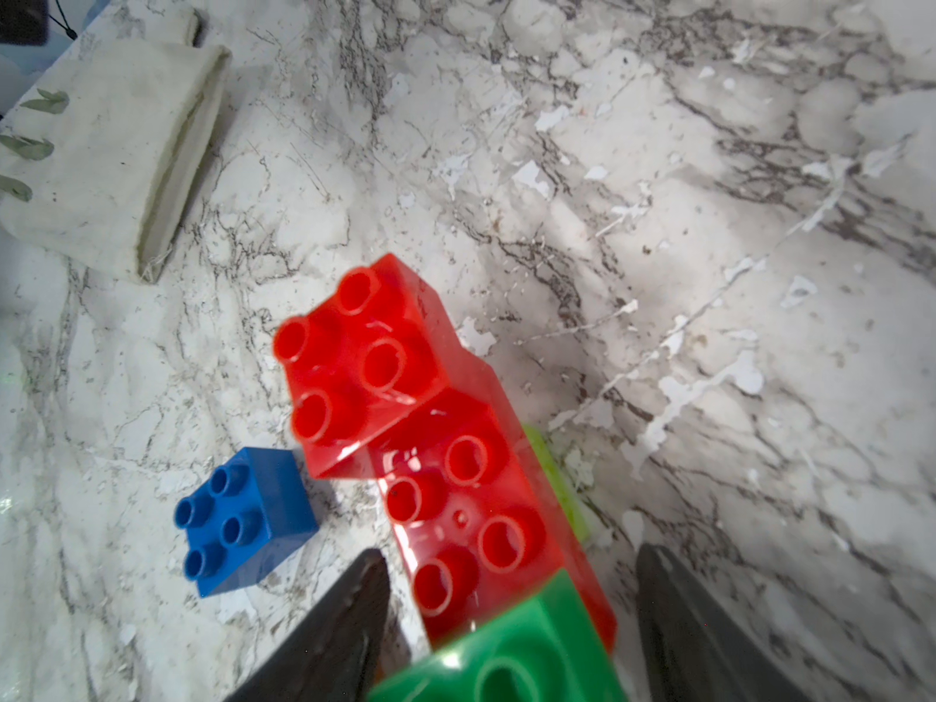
### Tool tip moves 0.096 metres along its heading. Still short of the white cloth at (127, 135) afterwards?
yes

### Is the white cloth at (127, 135) right of the gripper or left of it?
left

### How far should the fingers shift up or down, in the wrist frame, to be in line with the white cloth at (127, 135)?
up: 0.090 metres

### Quick one: lateral offset from the jaws to the green brick at (533, 656)?
right: 0.004 metres

